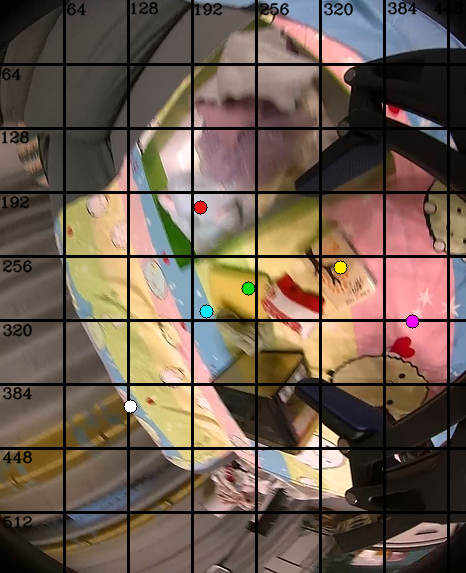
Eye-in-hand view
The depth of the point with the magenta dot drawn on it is 0.17 m.
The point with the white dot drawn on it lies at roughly 0.62 m from the camera.
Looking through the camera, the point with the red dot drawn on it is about 0.22 m away.
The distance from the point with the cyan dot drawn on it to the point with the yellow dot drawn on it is 0.28 m.
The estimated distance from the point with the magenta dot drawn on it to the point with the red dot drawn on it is 0.25 m.
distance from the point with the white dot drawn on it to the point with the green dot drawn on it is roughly 0.65 m
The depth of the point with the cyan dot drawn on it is 0.42 m.
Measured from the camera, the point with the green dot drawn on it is 0.28 m away.
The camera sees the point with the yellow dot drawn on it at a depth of 0.19 m.
